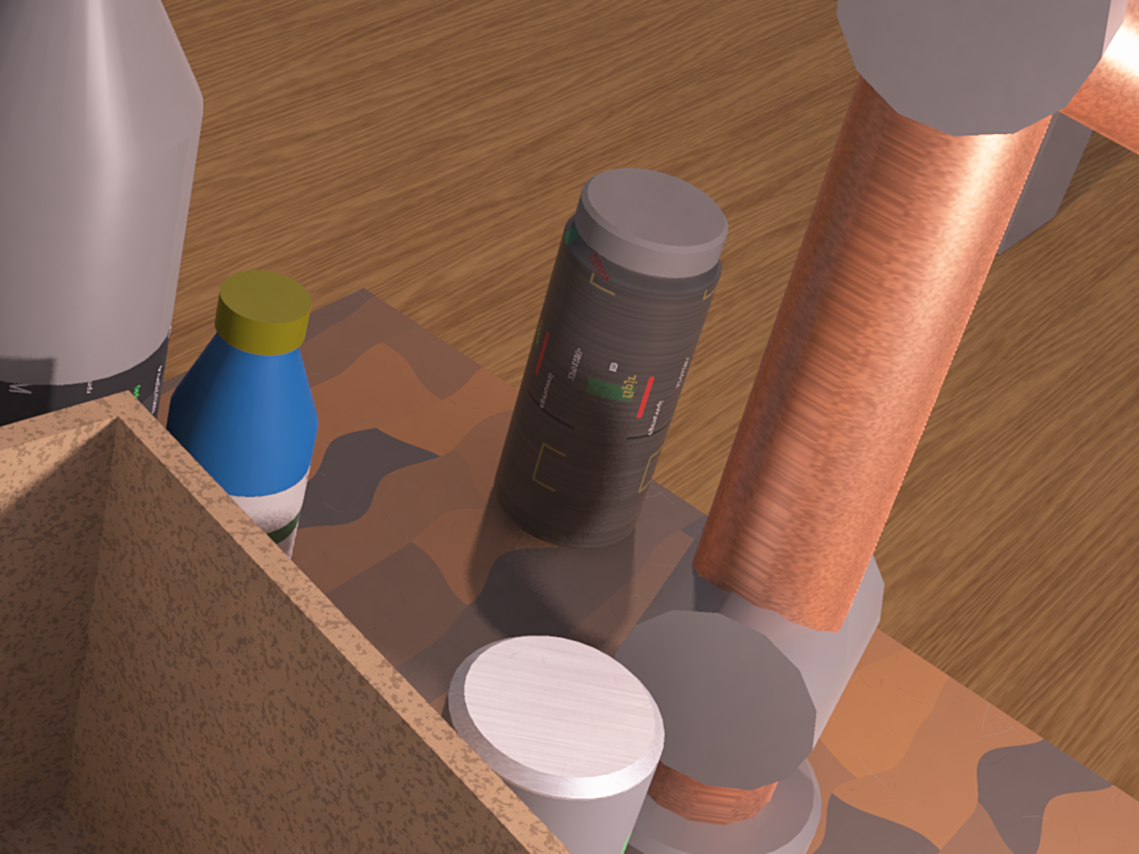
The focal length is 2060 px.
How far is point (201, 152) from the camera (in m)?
2.60
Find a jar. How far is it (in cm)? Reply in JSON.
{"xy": [609, 356], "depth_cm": 79.8}
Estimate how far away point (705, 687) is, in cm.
66.0
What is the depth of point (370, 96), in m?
2.82
